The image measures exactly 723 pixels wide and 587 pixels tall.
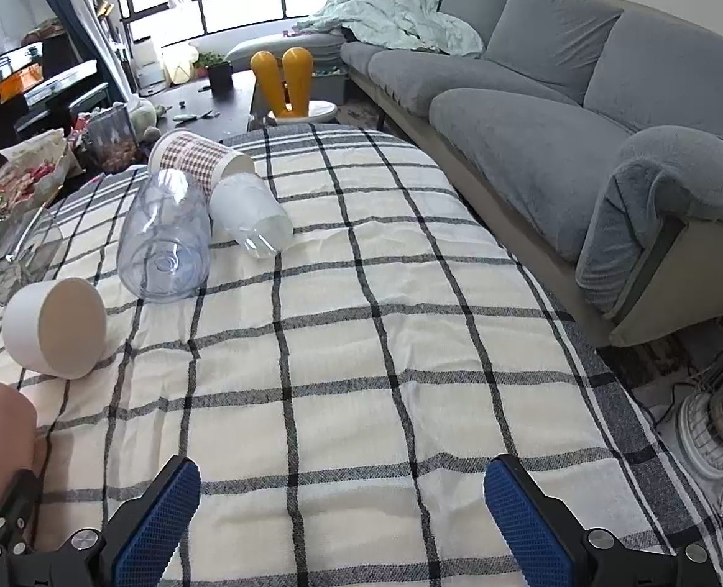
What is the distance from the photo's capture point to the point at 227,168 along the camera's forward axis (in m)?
0.314

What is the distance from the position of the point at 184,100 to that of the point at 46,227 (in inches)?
41.53

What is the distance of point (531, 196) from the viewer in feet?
2.111

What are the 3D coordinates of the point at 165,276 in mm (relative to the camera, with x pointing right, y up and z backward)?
(-136, 16, -243)

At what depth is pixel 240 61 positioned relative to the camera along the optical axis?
79.23 inches

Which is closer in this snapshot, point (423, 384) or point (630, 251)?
point (423, 384)

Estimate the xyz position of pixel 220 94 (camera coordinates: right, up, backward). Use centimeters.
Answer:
(-45.9, 69.6, -111.7)

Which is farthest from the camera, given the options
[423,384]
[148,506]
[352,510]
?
[423,384]

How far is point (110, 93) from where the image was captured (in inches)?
93.08

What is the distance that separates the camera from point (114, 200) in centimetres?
39.2

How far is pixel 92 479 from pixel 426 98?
1.201 metres

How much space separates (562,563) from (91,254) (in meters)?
0.418

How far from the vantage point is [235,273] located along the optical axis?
278 millimetres

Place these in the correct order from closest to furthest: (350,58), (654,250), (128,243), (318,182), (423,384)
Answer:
1. (423,384)
2. (128,243)
3. (318,182)
4. (654,250)
5. (350,58)

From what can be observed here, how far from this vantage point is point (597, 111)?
1.000m

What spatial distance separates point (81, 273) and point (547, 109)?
1072 millimetres

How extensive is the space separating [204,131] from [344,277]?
748 millimetres

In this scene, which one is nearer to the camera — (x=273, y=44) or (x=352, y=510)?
(x=352, y=510)

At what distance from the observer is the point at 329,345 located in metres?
0.224

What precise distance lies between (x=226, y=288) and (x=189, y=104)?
1.134 m

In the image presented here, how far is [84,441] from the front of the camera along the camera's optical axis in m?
0.174

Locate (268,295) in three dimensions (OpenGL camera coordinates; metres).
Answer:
(-0.064, 0.000, -0.258)
